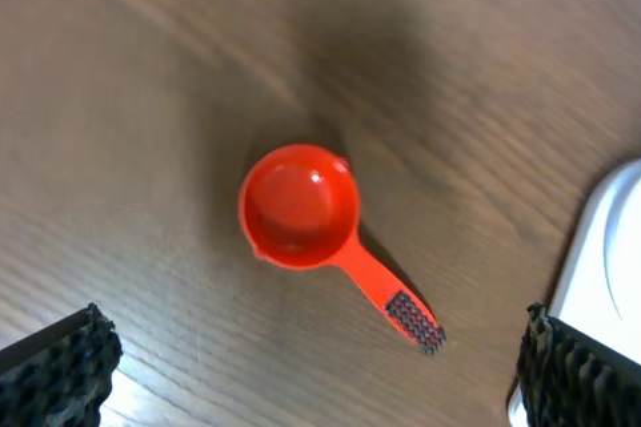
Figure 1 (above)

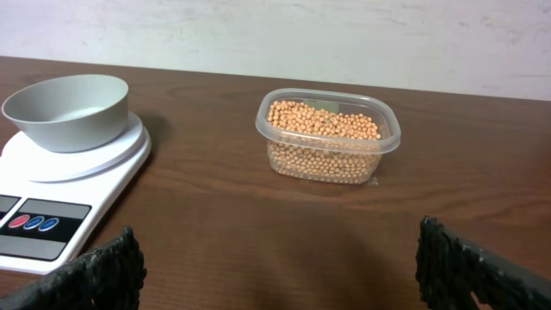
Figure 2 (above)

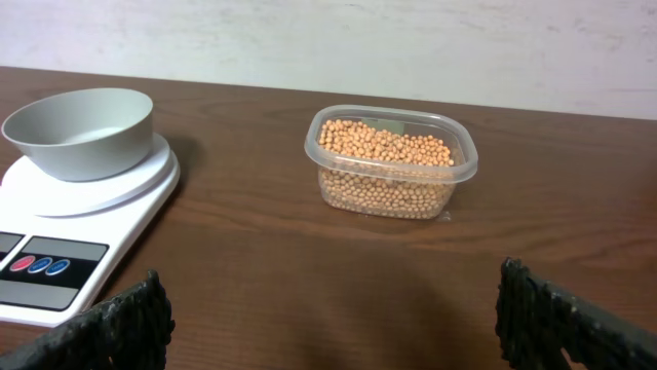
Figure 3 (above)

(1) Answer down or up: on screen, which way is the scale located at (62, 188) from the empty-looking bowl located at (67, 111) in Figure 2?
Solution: down
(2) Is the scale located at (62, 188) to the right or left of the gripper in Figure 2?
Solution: left
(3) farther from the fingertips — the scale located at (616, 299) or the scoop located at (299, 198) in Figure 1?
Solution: scale
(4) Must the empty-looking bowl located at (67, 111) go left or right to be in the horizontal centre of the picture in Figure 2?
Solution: right
